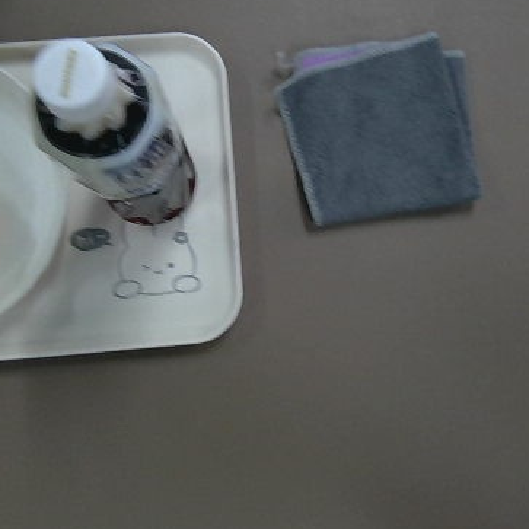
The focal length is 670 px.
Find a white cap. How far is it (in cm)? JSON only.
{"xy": [73, 79], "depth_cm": 27.0}
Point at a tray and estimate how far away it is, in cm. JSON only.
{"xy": [126, 284], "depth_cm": 47.0}
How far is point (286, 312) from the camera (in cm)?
47.4
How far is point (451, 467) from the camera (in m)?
0.47
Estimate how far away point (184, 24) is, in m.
0.49
